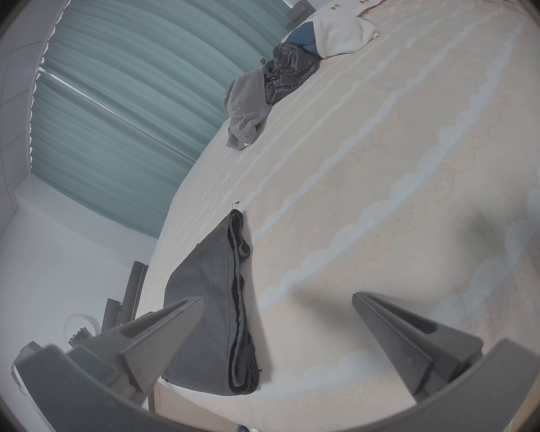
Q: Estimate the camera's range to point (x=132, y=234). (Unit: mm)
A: 2090 mm
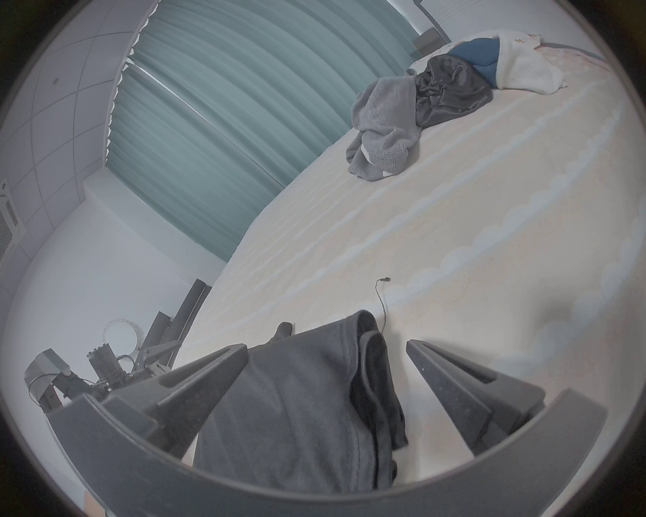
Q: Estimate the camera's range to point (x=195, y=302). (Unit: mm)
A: 1959 mm
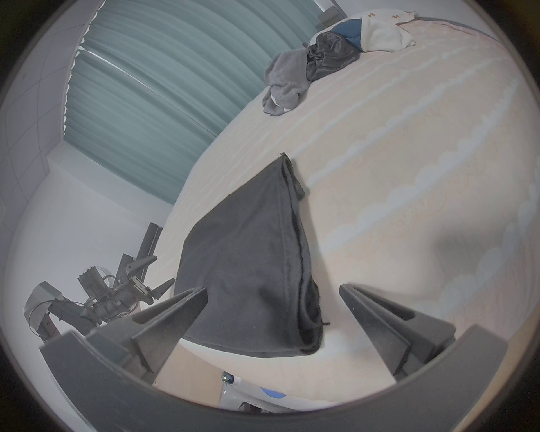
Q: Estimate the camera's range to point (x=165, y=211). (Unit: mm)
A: 2223 mm
